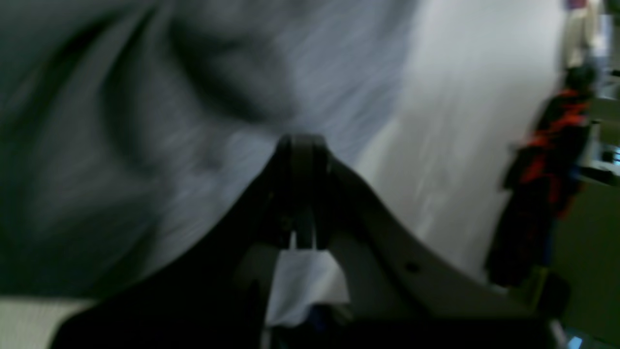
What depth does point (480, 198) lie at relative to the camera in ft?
1.417

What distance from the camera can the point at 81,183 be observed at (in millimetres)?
111

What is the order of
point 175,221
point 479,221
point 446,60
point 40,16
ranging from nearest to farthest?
point 40,16 → point 175,221 → point 446,60 → point 479,221

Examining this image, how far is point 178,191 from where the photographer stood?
0.454 ft

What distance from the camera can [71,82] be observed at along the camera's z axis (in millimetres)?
102

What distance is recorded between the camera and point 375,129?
23.0cm

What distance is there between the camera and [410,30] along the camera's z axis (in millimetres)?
222

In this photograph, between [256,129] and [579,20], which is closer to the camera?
[256,129]

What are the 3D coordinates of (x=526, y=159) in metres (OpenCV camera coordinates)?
(0.381, -0.028, 0.463)

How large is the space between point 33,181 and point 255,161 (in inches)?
3.81

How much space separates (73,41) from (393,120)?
0.219 m

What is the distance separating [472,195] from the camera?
1.354ft

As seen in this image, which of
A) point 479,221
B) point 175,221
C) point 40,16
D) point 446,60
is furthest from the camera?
point 479,221

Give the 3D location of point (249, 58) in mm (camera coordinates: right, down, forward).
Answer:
(-33, -63, 143)

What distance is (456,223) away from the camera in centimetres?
40.0

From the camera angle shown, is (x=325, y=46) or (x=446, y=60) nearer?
(x=325, y=46)

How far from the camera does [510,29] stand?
346 millimetres

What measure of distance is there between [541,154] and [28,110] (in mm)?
650

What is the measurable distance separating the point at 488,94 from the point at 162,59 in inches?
15.48

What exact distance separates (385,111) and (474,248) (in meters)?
0.390

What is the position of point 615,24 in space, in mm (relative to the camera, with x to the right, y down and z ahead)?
(636, -314, 536)

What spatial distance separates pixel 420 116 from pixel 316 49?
149mm
